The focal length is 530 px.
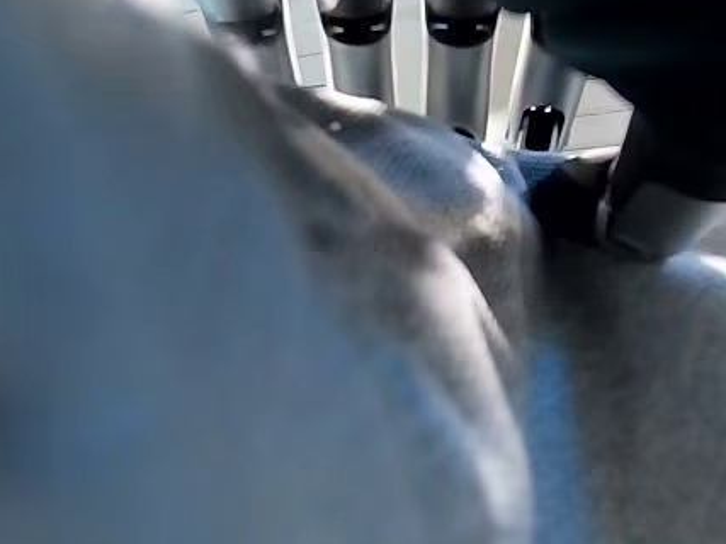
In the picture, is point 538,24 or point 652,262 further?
point 652,262

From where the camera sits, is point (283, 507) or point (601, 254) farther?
point (601, 254)

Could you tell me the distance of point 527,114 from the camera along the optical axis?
127mm

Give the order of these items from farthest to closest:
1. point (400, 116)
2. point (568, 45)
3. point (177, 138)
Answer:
point (400, 116) → point (177, 138) → point (568, 45)

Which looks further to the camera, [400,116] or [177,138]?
[400,116]

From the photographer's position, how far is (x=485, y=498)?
2.83 inches

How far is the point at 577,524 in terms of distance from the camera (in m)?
0.070

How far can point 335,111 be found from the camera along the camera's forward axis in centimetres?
10.2

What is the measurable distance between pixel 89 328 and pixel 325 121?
0.052 meters

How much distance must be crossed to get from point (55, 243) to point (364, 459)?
1.96 inches

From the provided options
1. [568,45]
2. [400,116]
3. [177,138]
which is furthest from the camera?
[400,116]

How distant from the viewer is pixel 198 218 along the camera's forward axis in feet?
0.269

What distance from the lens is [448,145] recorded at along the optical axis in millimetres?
99

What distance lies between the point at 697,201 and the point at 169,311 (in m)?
0.077

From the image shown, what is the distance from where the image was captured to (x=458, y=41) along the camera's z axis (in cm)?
11.1

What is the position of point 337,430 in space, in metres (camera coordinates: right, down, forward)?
(-0.003, 0.022, 0.077)

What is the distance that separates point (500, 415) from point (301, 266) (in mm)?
38

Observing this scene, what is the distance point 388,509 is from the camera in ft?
0.236

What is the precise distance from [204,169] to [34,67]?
2.4 centimetres

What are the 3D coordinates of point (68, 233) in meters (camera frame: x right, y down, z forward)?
(-0.038, -0.005, 0.077)

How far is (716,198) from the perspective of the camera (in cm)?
7.0

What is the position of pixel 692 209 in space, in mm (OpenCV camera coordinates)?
(50, -9, 75)

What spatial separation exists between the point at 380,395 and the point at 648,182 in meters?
0.052
